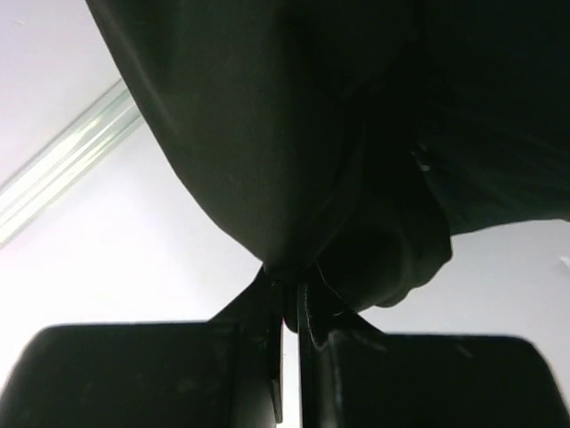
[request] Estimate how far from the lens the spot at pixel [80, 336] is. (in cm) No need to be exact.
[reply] Depth: 3 cm.
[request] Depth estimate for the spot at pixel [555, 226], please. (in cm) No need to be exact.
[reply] Depth: 25 cm.
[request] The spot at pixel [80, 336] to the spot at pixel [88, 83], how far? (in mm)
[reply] The distance is about 343 mm.
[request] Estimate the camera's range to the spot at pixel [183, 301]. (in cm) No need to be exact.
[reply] That's 32 cm.
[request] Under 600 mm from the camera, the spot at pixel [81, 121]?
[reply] yep
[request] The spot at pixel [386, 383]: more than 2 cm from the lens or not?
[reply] yep
